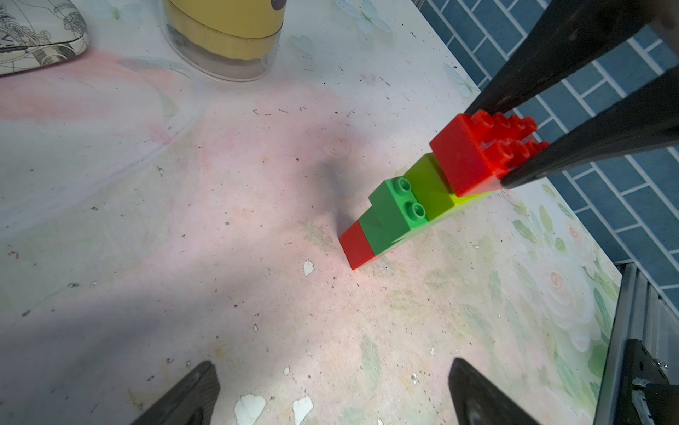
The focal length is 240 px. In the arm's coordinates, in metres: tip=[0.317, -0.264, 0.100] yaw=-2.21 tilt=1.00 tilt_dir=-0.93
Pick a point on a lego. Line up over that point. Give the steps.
Lego: pixel (482, 145)
Going straight down, the gripper lands at: (281, 360)
Error right in the picture: about 0.043 m
Error up in the picture: about 0.074 m
Picture right, in the arm's axes = (cos(yaw), sin(yaw)) = (cos(-2.21), sin(-2.21)) = (-0.597, -0.803)
Picture up, in the arm's axes = (-sin(yaw), cos(yaw)) = (0.803, -0.597)
Move = error right * picture right + error up * picture up = 0.043 * (-0.597, -0.803) + 0.074 * (0.803, -0.597) = (0.034, -0.079) m
Goal = tip + move = (0.317, -0.264) + (0.034, -0.079) = (0.351, -0.343) m
Distance to move = sqrt(0.034^2 + (-0.079)^2) = 0.086 m
Lined up before moving (within 0.02 m)? 0.086 >= 0.02, so no
